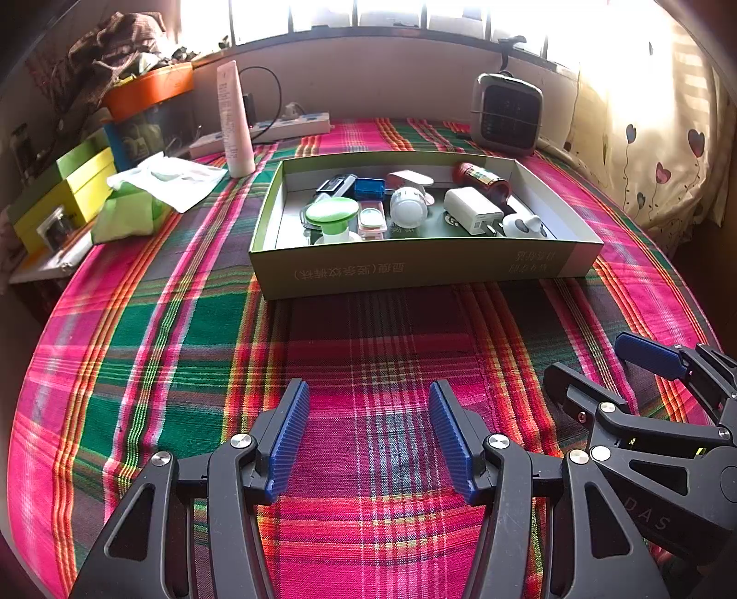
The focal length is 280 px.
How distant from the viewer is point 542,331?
14.8cm

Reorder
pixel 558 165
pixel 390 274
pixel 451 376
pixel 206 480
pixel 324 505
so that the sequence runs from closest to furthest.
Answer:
pixel 206 480, pixel 324 505, pixel 451 376, pixel 390 274, pixel 558 165

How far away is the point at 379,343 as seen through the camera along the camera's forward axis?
0.473ft

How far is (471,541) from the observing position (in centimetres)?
8.1

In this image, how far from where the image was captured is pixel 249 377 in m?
0.131

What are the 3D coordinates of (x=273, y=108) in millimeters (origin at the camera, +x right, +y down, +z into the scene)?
(-207, -453, 483)

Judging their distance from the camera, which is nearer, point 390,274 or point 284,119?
point 390,274

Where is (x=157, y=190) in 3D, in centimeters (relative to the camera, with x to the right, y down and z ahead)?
(-20.7, -12.2, 20.4)

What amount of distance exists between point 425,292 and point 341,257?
5.6 cm

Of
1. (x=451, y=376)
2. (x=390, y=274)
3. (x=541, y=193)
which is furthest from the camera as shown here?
(x=541, y=193)

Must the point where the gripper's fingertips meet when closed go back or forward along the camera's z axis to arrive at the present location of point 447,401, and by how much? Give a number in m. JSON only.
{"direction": "back", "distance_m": 0.035}

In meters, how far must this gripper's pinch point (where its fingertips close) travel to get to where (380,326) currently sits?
0.035

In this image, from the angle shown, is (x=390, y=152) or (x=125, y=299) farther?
(x=390, y=152)

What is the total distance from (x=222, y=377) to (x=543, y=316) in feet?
0.624

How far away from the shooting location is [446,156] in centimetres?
23.9

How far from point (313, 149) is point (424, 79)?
348 millimetres

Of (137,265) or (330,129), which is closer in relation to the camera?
(137,265)

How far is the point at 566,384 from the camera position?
0.107 meters

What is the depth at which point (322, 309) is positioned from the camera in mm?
158

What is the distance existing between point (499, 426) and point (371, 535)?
7.4 cm

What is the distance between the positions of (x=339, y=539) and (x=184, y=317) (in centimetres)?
15.4

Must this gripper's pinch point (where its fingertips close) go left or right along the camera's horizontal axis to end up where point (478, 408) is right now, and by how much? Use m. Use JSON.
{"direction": "right", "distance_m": 0.052}

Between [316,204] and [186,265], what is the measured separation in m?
0.116

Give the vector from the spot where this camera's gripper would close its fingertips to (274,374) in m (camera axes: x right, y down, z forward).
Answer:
(-0.046, -0.005, 0.001)

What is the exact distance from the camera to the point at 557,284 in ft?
0.567

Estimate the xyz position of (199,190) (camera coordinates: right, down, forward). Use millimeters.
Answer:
(-187, -136, 255)

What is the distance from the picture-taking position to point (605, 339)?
0.467 feet
